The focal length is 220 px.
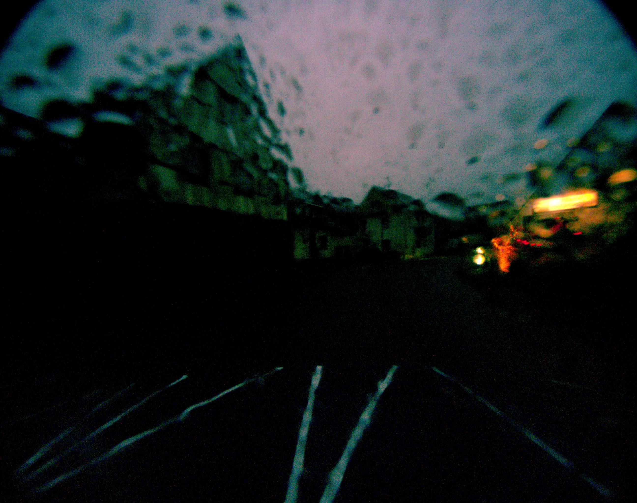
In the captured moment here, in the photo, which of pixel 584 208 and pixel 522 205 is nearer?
pixel 584 208

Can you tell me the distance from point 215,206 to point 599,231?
53.8 feet

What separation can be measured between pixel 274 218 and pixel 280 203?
3.19ft

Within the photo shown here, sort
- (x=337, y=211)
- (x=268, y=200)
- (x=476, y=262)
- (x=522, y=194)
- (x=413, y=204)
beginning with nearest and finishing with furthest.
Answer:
1. (x=268, y=200)
2. (x=522, y=194)
3. (x=476, y=262)
4. (x=337, y=211)
5. (x=413, y=204)

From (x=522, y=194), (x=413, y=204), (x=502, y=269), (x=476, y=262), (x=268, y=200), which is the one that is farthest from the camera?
(x=413, y=204)

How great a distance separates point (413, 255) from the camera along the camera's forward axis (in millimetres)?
31586

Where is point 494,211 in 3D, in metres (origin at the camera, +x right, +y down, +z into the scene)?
(35.37, -8.57, 45.18)

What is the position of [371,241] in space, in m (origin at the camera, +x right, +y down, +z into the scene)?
(7.97, -1.87, 34.14)

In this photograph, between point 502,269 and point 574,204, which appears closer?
point 574,204

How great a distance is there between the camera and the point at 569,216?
11.0m

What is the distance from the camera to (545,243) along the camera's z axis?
11.7 meters

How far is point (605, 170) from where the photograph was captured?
1023 cm

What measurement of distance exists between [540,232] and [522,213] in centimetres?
133

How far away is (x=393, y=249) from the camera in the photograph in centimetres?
3167

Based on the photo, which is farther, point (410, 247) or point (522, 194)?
point (410, 247)

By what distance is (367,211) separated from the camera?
34360mm

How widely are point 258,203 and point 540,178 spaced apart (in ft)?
46.9

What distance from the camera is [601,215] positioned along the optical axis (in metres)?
10.2

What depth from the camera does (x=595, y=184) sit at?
10305 mm

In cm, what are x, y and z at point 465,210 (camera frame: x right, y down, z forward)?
(3326, -1001, 5108)

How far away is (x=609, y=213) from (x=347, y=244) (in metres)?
19.4

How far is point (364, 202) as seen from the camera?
34.5 metres

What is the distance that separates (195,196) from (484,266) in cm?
1998
